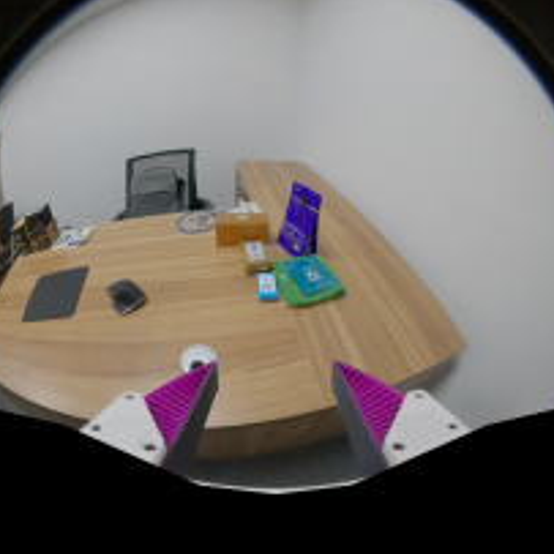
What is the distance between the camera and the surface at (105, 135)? 126 centimetres
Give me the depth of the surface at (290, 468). 86 centimetres
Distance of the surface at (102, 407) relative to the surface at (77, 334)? 20 centimetres
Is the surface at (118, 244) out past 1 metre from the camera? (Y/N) N
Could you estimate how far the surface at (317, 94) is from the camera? 118 centimetres
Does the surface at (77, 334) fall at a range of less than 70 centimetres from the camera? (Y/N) Y
